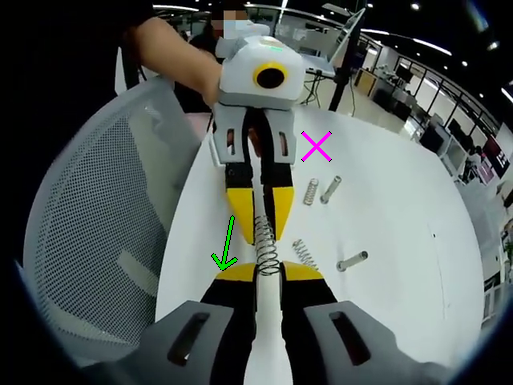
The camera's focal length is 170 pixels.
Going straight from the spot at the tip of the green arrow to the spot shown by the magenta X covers 325 millimetres.
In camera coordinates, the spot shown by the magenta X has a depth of 379 millimetres.
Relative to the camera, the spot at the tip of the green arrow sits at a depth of 195 millimetres.
